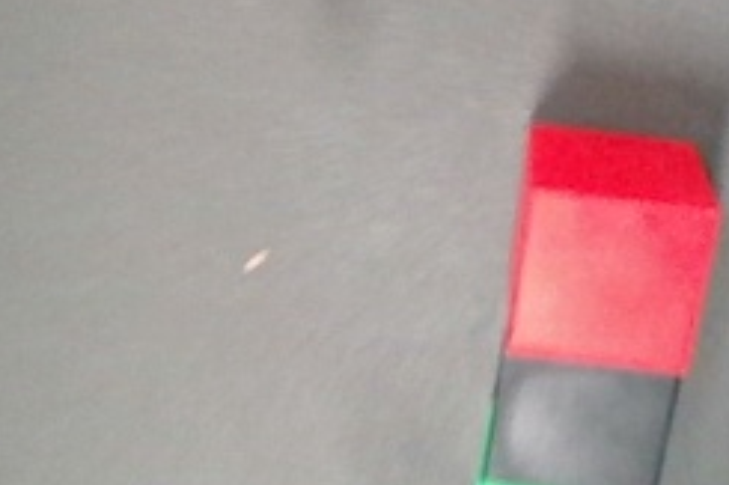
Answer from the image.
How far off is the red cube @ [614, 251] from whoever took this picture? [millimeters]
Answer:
I'd estimate 213 millimeters.
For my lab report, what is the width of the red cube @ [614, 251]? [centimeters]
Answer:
3.7 centimeters wide.
